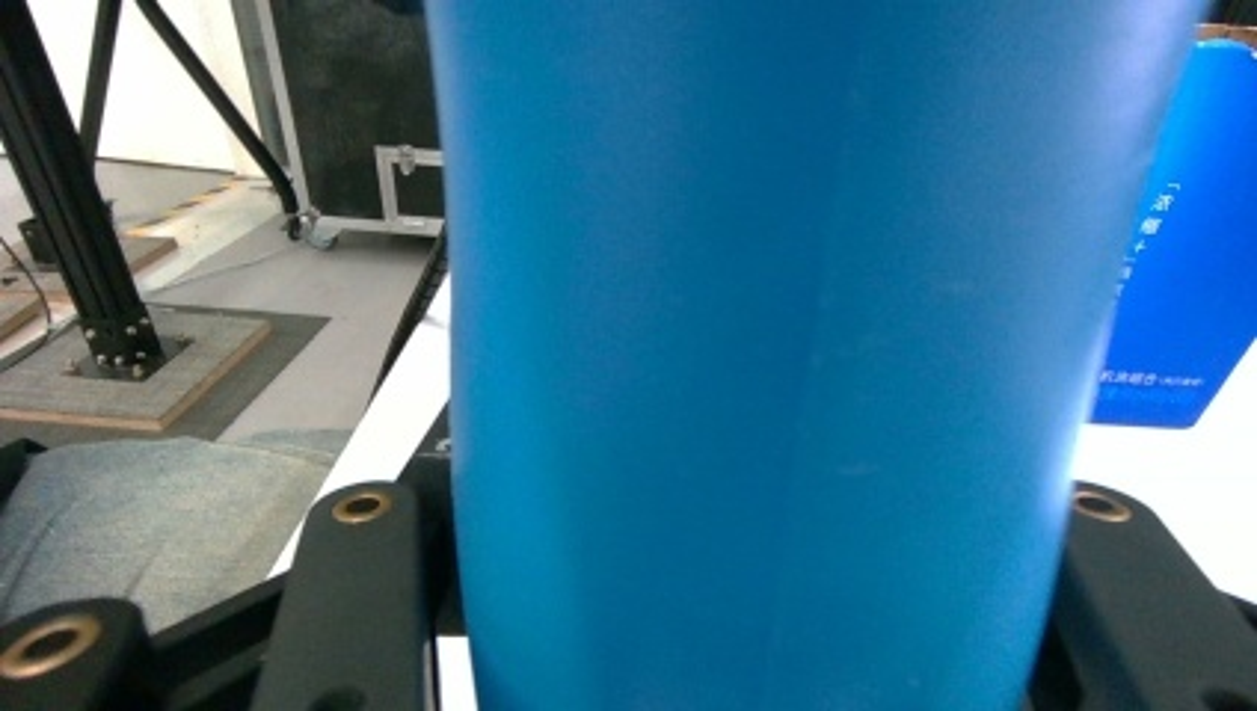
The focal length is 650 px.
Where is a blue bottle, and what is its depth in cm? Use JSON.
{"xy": [796, 197], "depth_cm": 4.2}
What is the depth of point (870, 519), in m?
0.050
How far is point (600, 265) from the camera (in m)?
0.046
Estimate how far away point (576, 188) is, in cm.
4.5
